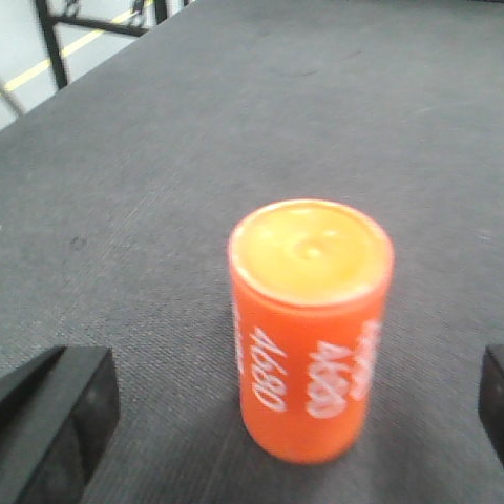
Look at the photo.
For the orange-capped container near (312, 259), the width is 4 cm.
From the viewpoint of this photo, the orange-capped container near (312, 259) is 13 cm away.
